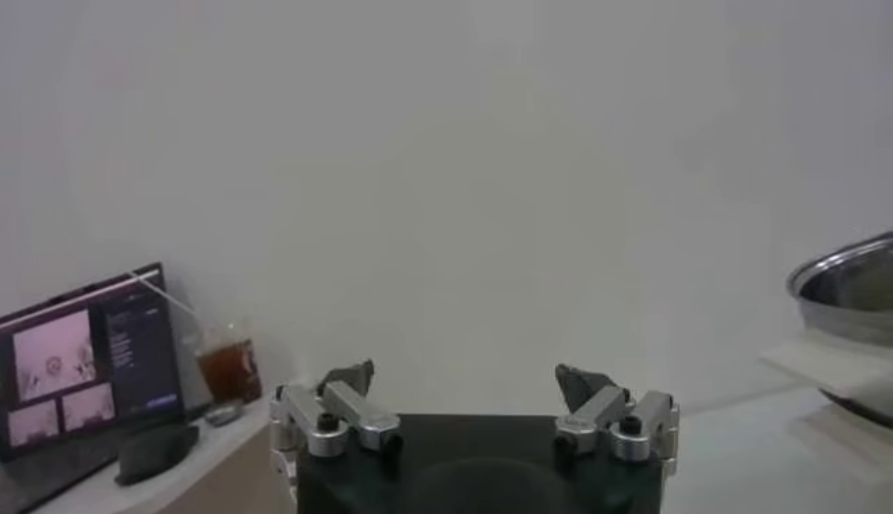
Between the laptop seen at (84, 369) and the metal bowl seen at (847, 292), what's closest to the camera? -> the metal bowl
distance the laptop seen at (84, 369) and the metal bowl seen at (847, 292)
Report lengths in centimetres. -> 100.8 cm
